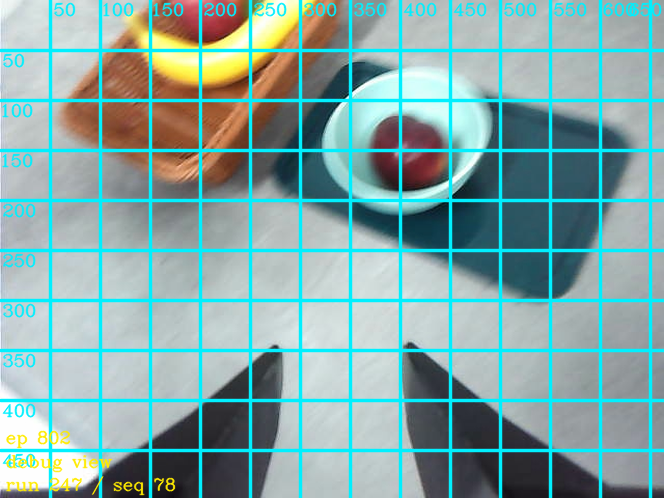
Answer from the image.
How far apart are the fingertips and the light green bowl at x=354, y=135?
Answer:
Estimated at 296 mm.
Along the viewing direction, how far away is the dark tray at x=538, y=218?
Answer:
The depth is 359 mm.
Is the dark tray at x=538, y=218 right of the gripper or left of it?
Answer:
Easy: right.
